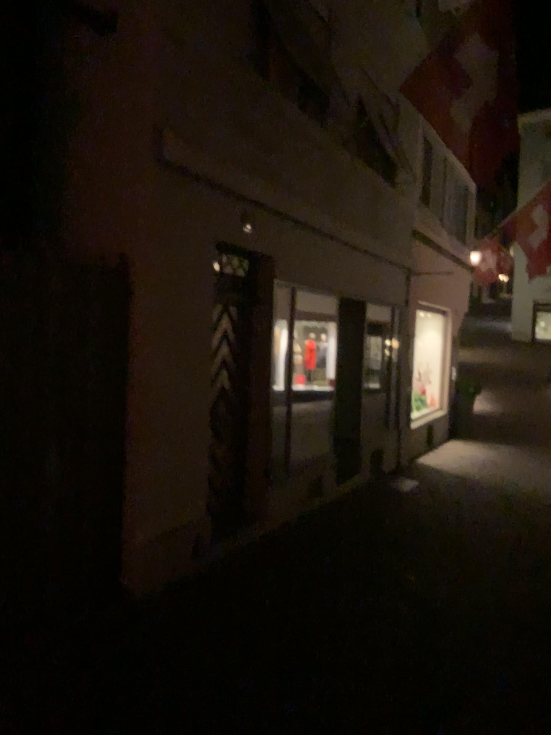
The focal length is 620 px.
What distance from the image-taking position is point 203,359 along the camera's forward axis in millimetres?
4598

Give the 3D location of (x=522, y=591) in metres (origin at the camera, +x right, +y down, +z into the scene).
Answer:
(1.83, 1.71, 4.55)

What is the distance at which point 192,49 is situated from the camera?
427cm

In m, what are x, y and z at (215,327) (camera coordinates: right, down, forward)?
(-0.45, -0.25, 4.73)

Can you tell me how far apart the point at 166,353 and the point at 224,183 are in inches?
54.2

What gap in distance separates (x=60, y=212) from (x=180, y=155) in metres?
0.90

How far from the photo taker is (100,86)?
13.2 ft

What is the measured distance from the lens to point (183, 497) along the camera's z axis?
14.6 ft

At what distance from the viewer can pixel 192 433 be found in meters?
4.52

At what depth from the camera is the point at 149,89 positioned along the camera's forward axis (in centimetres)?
387

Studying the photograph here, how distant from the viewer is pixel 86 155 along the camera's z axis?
4.07 meters

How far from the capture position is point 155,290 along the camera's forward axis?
397cm

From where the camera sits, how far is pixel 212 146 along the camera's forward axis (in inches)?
175

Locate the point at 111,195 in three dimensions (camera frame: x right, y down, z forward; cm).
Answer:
(-105, -106, 400)
